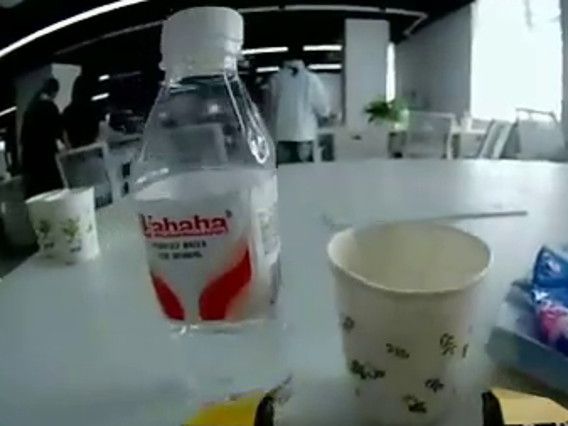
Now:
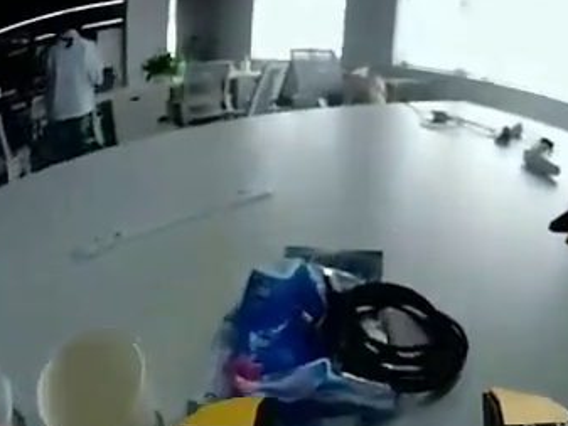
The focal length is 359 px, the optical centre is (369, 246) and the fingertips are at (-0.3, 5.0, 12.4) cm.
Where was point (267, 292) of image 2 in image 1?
[557, 267]
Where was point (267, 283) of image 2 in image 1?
[556, 260]
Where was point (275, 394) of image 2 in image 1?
out of view
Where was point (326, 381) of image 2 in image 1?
out of view
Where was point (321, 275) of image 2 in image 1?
out of view
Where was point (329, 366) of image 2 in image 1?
out of view
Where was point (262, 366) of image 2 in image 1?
out of view
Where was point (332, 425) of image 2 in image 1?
out of view
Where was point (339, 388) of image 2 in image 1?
out of view
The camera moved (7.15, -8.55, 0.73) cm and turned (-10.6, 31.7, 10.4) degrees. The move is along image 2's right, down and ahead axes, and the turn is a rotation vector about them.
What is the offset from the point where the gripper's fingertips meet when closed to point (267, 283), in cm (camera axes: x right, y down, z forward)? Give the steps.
Match in image 1: (556, 260)
Lens distortion: significant, but it mostly cancels in the depth
Corrected for the turn = (556, 260) rotated by (10.6, -31.7, -10.4) degrees = (338, 180)
Shift in y = 180 - 283 = -103 px
Pixels from centre = 180 - 246 = -66 px
Depth = (focal length * move down - pixels from centre * move ahead) / shift = (359 * (-8.55) - (-66) * 0.73) / (-103) = (-3069.45 - (-48.18)) / (-103) = -3021.27 / (-103) = 29.3 cm
Right of the camera: about -8.6 cm
Down from the camera: about 3.1 cm
From the fingertips = (right, down, depth) - fingertips = (-8.6, 3.1, 29.3) - (-0.3, 5.0, 12.4) = (-8.3, -1.9, 16.9) cm
Is that point where the fingertips would close? no
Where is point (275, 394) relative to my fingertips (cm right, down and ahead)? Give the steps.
Match in image 1: out of view, so can't triangulate
Depth: about 19.1 cm
Right of the camera: about -5.5 cm
Down from the camera: about 8.6 cm
From the fingertips = (right, down, depth) - fingertips = (-5.5, 8.6, 19.1) - (-0.3, 5.0, 12.4) = (-5.2, 3.6, 6.7) cm
Is that point where the fingertips would close? no
